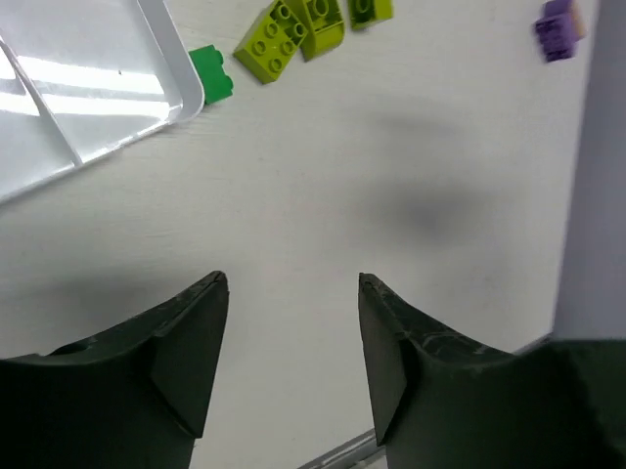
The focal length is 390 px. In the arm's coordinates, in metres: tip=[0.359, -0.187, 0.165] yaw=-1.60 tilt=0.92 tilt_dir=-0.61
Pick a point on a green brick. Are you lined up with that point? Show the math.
Green brick: at (277, 33)
Going straight down, the gripper lands at: (174, 233)
Error right in the picture ≈ 0.069 m
Error up in the picture ≈ 0.139 m
Picture right, in the arm's axes = (cos(yaw), sin(yaw)) = (cos(-1.60), sin(-1.60)) = (-0.029, -1.000)
Picture up, in the arm's axes = (-sin(yaw), cos(yaw)) = (1.000, -0.029)
Move = error right × picture right + error up × picture up = 0.069 × (-0.029, -1.000) + 0.139 × (1.000, -0.029) = (0.137, -0.073) m
Target = tip + move = (0.359, -0.187) + (0.137, -0.073) = (0.496, -0.260) m
Distance to move = √(0.137² + (-0.073)²) = 0.155 m
Lined up (within 0.02 m)? 0.155 ≥ 0.02, so no
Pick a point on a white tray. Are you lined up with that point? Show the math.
White tray: at (99, 73)
Going straight down, the gripper lands at: (174, 233)
Error right in the picture ≈ -0.042 m
Error up in the picture ≈ 0.101 m
Picture right, in the arm's axes = (cos(yaw), sin(yaw)) = (cos(-1.60), sin(-1.60)) = (-0.029, -1.000)
Picture up, in the arm's axes = (-sin(yaw), cos(yaw)) = (1.000, -0.029)
Move = error right × picture right + error up × picture up = -0.042 × (-0.029, -1.000) + 0.101 × (1.000, -0.029) = (0.102, 0.039) m
Target = tip + move = (0.359, -0.187) + (0.102, 0.039) = (0.461, -0.148) m
Distance to move = √(0.102² + 0.039²) = 0.109 m
Lined up (within 0.02 m)? 0.109 ≥ 0.02, so no
